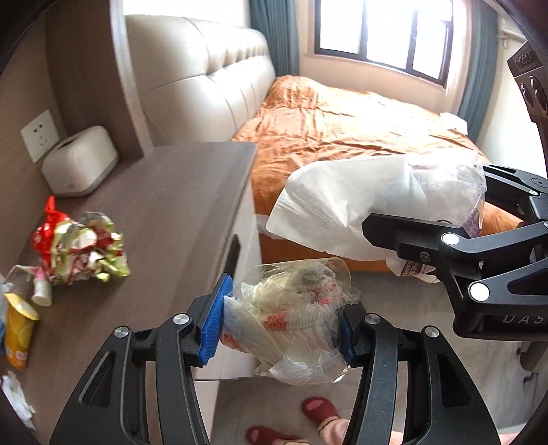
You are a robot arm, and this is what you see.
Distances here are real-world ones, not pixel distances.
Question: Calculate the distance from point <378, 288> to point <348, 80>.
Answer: 79.8 inches

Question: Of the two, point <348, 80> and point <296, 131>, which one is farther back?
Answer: Point <348, 80>

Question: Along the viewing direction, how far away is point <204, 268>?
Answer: 6.7 inches

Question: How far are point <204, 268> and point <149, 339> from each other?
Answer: 4.3 inches

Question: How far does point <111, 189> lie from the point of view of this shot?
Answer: 10.0 inches

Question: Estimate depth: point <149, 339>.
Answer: 2.5 inches

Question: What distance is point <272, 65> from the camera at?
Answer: 58.8 inches

